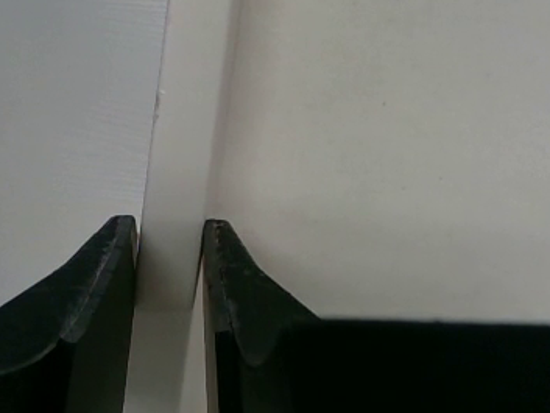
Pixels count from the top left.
**Question:** distance from camera to the surface at (170, 75)? A rough figure will do.
**Answer:** about 14 centimetres

**Question:** Need depth of the surface at (123, 240) from the camera. A rough figure will do.
**Answer:** about 12 centimetres

**Question:** Please estimate how far the surface at (315, 161) lies from the surface at (331, 267). A rough figure will do.
**Answer:** about 3 centimetres

**Question:** Tell me the distance from the camera to the surface at (408, 24). A rough figure will do.
**Answer:** about 17 centimetres

**Question:** What depth would a depth sensor at the camera report for the surface at (331, 267)? A rough figure will do.
**Answer:** about 18 centimetres

**Question:** Camera-to-surface at (532, 22) range? A rough figure will do.
**Answer:** about 17 centimetres

